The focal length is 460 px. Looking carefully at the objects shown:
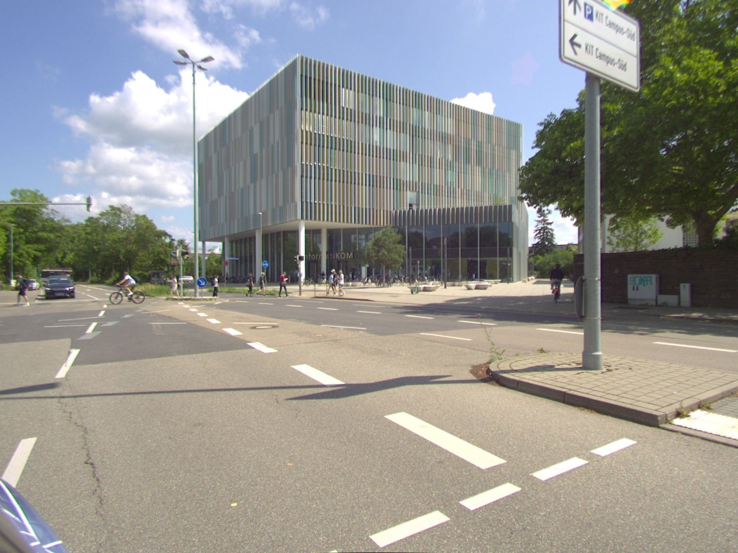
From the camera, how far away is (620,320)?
52.5 feet

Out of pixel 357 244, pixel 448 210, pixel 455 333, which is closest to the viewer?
pixel 455 333

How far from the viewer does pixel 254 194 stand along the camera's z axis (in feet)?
225

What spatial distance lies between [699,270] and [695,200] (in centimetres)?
285

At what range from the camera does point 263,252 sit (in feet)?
256

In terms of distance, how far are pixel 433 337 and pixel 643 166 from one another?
10082 millimetres

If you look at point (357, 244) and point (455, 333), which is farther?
point (357, 244)

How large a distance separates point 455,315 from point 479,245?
1769 inches

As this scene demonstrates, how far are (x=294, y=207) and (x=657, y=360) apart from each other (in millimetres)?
53407

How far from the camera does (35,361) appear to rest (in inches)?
342

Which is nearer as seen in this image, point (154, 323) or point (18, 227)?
point (154, 323)

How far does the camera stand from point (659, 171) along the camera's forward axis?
592 inches

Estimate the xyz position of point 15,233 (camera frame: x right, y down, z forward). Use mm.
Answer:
(-48799, -5800, 64873)

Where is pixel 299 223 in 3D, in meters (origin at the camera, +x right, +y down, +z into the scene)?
(-8.63, -6.47, 57.63)

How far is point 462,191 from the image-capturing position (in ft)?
242

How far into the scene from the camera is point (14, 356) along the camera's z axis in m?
9.17

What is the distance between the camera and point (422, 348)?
865 centimetres

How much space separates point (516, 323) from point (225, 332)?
8735mm

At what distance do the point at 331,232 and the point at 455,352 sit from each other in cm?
6150

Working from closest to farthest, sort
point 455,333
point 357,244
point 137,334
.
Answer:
point 455,333 < point 137,334 < point 357,244

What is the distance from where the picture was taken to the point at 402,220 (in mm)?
64948

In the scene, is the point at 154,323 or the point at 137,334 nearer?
the point at 137,334

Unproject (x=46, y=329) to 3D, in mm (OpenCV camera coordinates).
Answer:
(-9645, 1557, 14049)
